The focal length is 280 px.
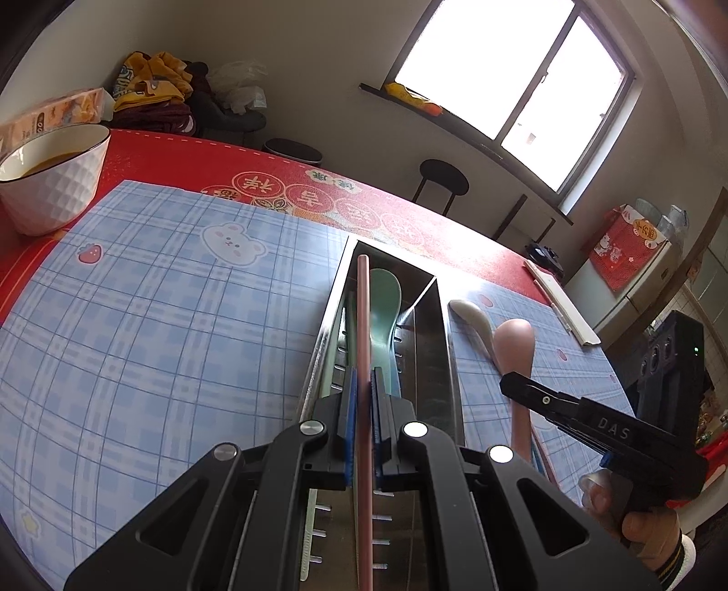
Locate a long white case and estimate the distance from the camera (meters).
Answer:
(560, 300), 0.536 meters

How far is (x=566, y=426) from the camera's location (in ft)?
0.40

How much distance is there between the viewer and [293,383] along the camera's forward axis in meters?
0.17

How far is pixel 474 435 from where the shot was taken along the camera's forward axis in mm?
193

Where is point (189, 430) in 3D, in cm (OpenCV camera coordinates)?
(-9.1, 6.8, 11.6)

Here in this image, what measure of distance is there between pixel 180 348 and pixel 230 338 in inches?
1.36

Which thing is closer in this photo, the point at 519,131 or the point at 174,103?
the point at 174,103

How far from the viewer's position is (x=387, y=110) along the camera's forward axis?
3.128ft

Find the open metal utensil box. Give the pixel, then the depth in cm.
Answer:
[430,363], 20.1 cm

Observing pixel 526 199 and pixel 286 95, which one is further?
pixel 526 199

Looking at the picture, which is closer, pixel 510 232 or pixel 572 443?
pixel 572 443

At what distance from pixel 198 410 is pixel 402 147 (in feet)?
4.02

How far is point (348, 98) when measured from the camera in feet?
2.96

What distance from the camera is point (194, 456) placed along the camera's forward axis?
0.11m

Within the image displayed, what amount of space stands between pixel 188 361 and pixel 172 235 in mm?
130

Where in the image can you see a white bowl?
[54,191]

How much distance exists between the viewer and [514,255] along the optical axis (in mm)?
621

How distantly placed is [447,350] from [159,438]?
18.9cm

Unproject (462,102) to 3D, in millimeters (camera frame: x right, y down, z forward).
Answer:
(492, -983, 1052)

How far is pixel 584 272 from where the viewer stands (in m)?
1.51

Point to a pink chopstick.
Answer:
(362,318)

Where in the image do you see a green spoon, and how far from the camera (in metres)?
[385, 300], 0.222 metres
